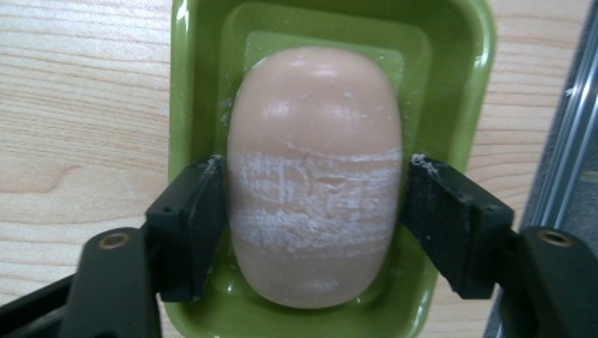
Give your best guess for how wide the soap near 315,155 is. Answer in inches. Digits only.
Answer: 1.8
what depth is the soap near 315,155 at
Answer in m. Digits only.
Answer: 0.074
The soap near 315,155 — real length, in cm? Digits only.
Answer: 7.0
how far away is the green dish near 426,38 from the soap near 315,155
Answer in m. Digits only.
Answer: 0.071
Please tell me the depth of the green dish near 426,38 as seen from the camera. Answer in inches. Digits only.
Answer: 4.3
